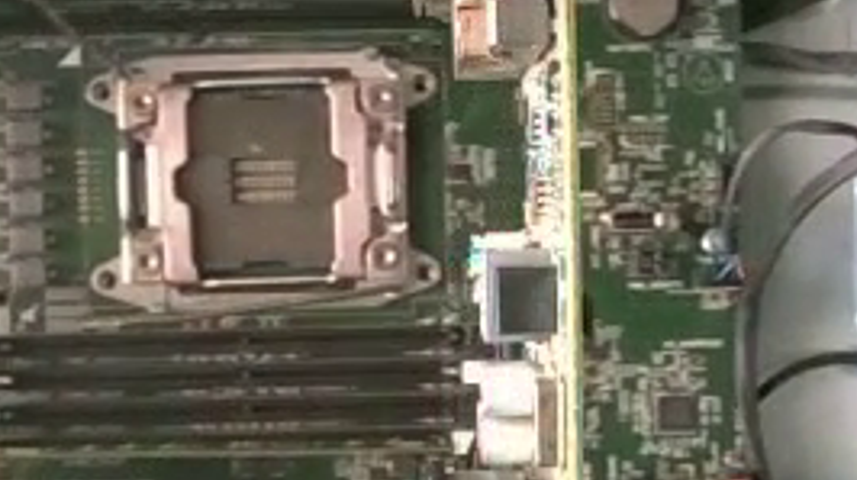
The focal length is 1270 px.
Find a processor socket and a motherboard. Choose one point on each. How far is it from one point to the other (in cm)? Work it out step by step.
Processor socket: at (265, 156), depth ~ 37.5 cm
Motherboard: at (165, 265), depth ~ 37.1 cm
Offset in the image plane ~ 4.3 cm
Depth offset = 37.5 - 37.1 = 0.4 cm
Total distance = sqrt(offset in the image plane**2 + depth offset**2) = sqrt(4.3**2 + 0.4**2) = 4.3 cm
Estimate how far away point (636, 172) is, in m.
0.382
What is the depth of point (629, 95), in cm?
38.1
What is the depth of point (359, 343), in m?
0.376
